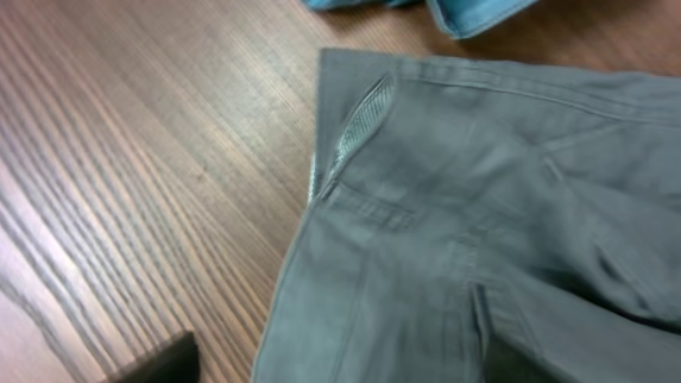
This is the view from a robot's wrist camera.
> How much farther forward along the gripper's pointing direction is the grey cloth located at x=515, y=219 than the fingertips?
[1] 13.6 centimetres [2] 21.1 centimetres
1
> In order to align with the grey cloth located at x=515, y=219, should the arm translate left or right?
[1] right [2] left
1
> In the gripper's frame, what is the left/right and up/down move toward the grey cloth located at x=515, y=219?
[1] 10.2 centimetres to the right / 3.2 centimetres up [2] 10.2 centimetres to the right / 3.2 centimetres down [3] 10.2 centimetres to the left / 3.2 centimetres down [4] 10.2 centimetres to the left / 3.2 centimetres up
2
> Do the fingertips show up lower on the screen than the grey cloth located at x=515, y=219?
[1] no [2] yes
2
